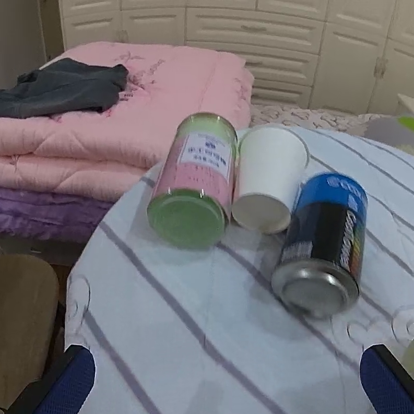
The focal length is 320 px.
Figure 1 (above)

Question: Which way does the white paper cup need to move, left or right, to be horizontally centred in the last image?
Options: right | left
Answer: left

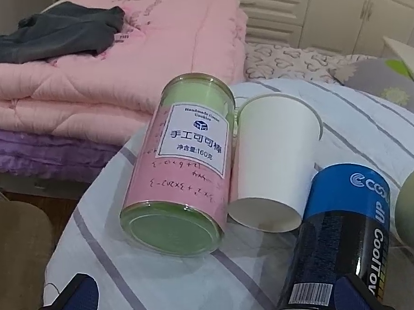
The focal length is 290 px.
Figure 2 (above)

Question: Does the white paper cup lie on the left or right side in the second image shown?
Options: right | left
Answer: right

